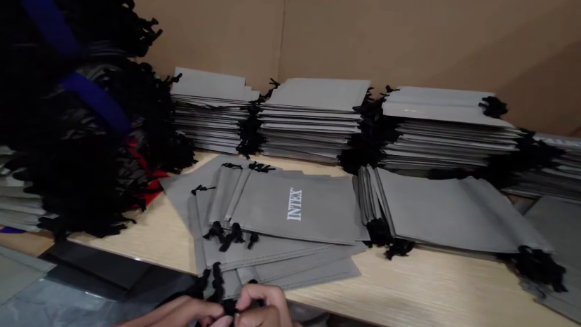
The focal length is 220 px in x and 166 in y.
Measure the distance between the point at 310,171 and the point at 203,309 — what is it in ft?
1.125

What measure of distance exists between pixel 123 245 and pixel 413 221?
1.294 feet

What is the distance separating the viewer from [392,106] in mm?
481

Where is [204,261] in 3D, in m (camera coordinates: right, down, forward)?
(-0.099, 0.150, 0.228)

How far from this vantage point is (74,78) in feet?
0.754

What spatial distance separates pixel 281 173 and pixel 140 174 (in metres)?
0.243

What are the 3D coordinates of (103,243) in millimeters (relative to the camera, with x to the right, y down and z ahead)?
(-248, 139, 254)

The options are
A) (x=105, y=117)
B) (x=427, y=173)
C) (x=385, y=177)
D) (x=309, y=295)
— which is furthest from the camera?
(x=427, y=173)

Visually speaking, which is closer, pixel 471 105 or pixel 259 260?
pixel 259 260

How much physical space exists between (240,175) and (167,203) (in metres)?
0.136

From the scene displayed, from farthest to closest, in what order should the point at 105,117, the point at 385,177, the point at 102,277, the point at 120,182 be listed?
1. the point at 102,277
2. the point at 385,177
3. the point at 120,182
4. the point at 105,117

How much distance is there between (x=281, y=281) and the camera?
0.758ft

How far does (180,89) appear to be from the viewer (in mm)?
554

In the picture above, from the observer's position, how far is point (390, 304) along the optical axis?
0.229m

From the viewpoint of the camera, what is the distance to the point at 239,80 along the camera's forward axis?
0.612m

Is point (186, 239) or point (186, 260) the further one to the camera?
point (186, 239)

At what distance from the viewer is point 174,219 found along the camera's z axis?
30.3cm

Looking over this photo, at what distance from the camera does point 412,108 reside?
459mm

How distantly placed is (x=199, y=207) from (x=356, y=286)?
0.246m

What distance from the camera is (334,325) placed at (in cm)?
36.2

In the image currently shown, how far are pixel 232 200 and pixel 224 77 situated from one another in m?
0.466

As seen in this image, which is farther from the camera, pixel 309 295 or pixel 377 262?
pixel 377 262

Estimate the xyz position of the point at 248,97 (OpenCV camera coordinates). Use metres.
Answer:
(-0.114, -0.228, 0.610)
